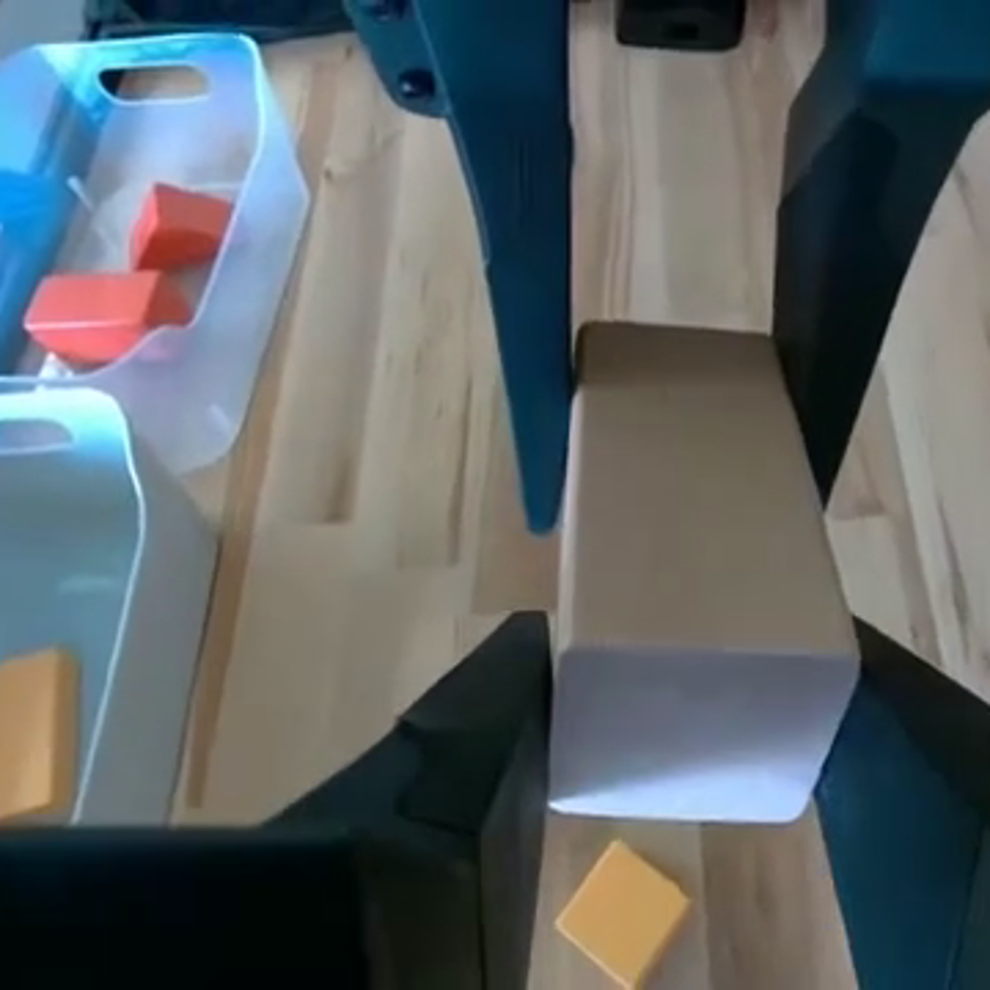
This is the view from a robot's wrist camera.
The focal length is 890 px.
Suppose a cable pulls the orange cube at pixel [185, 218] and the plain wood cube at pixel [710, 655] toward the lens at the same speed. Does the orange cube at pixel [185, 218] arrive first?
No.
Which direction, right or left in the image, do you nudge the orange cube at pixel [185, 218] to move it farther from the plain wood cube at pixel [710, 655]?
Left.
If a cursor that belongs on the plain wood cube at pixel [710, 655] sat on the orange cube at pixel [185, 218] instead, which way would it be off, right or left?
Left.
If objects were handed over in order from the top of the image to the bottom, which of the orange cube at pixel [185, 218] or the plain wood cube at pixel [710, 655] would be handed over last?
The plain wood cube.
